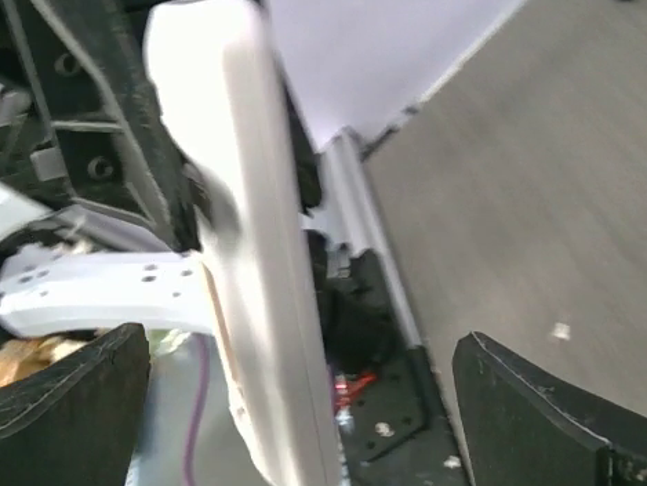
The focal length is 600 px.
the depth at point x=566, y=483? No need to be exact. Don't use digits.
Eight centimetres
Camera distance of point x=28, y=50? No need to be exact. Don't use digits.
Seventeen centimetres
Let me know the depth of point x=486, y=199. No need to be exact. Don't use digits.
Fifty centimetres
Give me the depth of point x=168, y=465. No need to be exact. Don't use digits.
Seventy-one centimetres
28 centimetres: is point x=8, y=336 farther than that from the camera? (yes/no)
Yes
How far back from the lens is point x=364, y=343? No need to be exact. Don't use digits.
Forty-eight centimetres
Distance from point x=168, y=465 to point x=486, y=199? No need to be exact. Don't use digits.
Fifty centimetres
